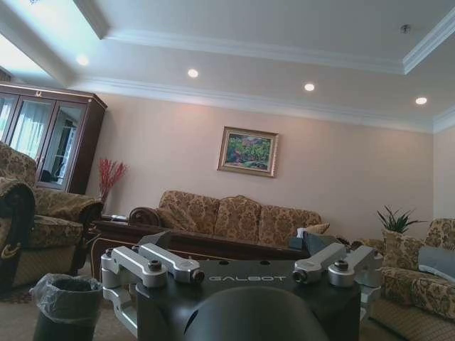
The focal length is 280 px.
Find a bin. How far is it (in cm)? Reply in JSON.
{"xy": [67, 305], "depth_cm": 101.3}
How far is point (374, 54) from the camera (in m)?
2.901
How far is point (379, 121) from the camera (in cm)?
386.8
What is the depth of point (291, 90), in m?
3.662
